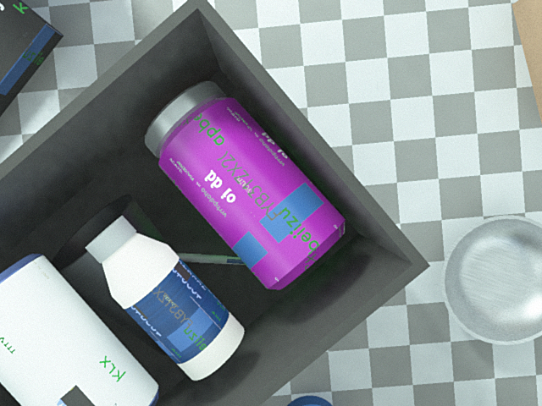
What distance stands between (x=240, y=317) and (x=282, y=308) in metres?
0.054

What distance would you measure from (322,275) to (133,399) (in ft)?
0.590

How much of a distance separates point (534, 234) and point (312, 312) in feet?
0.724

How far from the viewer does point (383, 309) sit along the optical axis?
1.557ft

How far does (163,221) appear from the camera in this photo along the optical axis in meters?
0.464

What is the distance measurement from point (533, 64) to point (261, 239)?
0.295 m

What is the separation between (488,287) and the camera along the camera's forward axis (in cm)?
47.1

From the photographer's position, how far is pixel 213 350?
326 mm

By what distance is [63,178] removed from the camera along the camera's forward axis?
39.0 centimetres

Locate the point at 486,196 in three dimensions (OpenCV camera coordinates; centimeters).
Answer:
(18.7, -0.6, 47.1)

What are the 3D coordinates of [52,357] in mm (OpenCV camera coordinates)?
(-125, 88, 299)

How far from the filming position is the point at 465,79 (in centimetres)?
46.6

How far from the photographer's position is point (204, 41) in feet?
1.167

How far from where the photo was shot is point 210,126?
0.331m

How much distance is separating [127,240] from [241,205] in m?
0.073

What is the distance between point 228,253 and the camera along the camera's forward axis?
1.531 feet

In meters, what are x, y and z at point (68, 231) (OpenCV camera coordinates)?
(-0.179, 0.025, 0.463)
